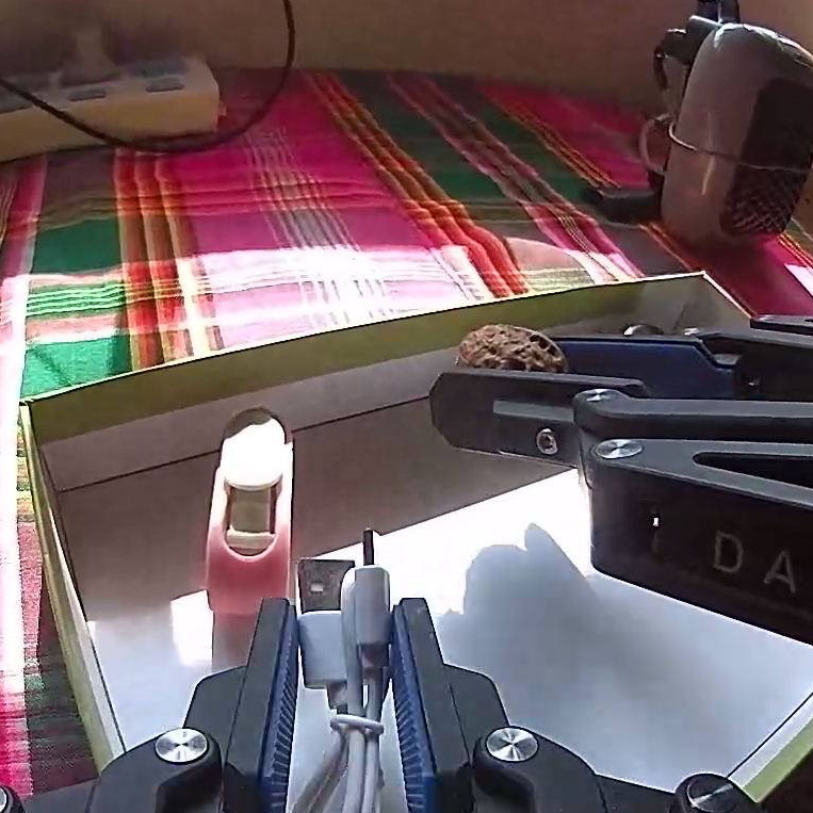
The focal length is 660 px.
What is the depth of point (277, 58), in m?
0.414
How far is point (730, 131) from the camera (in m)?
0.258
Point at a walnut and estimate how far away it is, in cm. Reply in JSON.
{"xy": [497, 346], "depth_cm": 15.0}
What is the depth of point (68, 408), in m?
0.146
